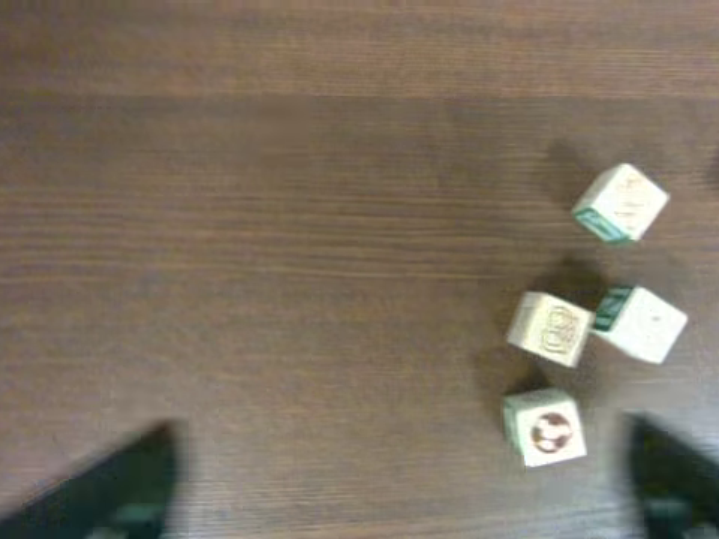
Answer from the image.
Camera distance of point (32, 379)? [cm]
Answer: Estimated at 28.6 cm.
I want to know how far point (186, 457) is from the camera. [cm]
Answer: 27.9 cm, roughly.
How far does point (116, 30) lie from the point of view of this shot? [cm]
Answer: It's about 29.4 cm away.
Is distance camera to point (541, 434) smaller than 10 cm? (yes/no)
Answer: No.
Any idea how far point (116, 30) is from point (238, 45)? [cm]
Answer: Straight line: 7.1 cm.
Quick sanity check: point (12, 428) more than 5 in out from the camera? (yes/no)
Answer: Yes.
